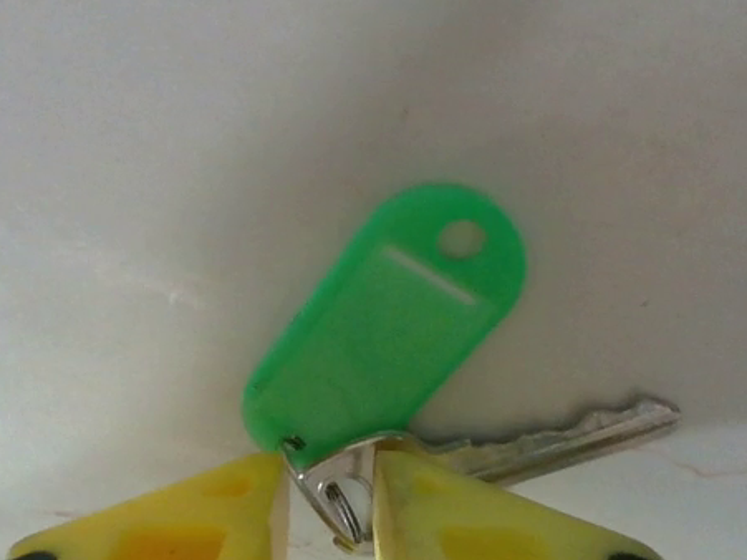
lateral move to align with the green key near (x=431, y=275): Right by 1.2 centimetres.
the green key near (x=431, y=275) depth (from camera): 8.2 centimetres.
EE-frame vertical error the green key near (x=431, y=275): Up by 3.3 centimetres.
